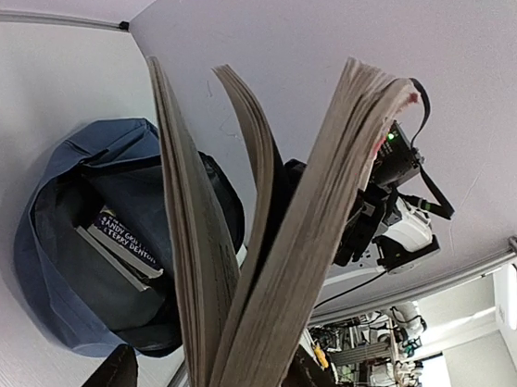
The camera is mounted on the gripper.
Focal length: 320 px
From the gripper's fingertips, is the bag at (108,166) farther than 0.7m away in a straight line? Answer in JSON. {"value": false}
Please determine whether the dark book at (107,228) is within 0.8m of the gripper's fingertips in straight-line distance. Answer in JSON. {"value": true}
